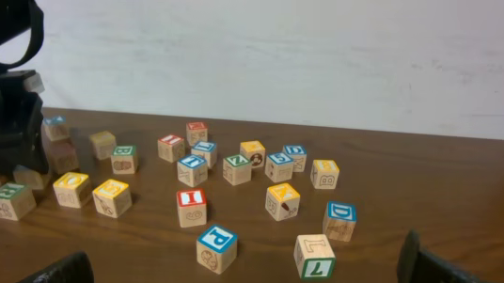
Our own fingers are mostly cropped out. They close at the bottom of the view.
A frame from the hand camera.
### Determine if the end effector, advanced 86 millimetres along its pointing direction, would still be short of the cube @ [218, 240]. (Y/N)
Y

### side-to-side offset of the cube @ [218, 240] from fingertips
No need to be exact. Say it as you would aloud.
twenty-five millimetres to the left

